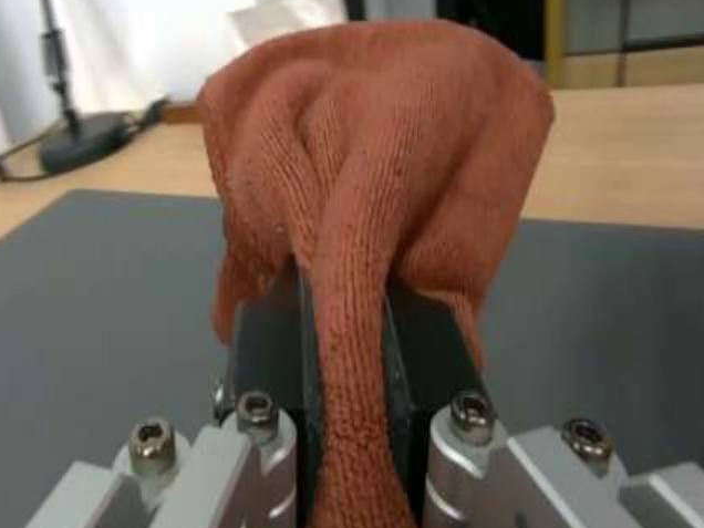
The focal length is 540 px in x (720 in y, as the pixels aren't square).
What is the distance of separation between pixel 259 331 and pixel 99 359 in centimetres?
37.3

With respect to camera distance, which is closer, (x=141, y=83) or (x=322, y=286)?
(x=322, y=286)

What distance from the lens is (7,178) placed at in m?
0.795

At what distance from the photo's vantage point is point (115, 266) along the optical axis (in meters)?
0.533

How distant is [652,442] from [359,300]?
0.800 feet

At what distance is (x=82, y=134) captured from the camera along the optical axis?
81.3cm

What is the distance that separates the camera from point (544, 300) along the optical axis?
1.279 ft

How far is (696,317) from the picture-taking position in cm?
35.3

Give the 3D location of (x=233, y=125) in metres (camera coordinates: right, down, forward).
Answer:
(-0.036, -0.031, 0.159)

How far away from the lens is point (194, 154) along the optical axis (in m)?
0.732

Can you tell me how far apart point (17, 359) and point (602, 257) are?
47.9cm

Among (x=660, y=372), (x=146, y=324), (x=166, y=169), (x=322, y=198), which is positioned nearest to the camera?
(x=322, y=198)

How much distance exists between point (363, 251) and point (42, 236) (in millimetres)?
628

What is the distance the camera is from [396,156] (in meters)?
0.133

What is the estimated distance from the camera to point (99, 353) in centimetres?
42.9

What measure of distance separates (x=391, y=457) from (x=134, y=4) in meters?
1.092

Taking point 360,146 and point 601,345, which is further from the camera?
point 601,345

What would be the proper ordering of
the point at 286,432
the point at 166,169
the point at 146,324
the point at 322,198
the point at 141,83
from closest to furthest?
the point at 286,432, the point at 322,198, the point at 146,324, the point at 166,169, the point at 141,83

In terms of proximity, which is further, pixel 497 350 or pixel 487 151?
pixel 497 350

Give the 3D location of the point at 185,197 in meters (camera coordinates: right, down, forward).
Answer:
(-0.198, -0.059, 0.624)

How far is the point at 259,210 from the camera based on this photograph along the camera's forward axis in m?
0.144

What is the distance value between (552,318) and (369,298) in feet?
0.957

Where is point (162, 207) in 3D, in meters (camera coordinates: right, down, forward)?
(-0.224, -0.050, 0.615)
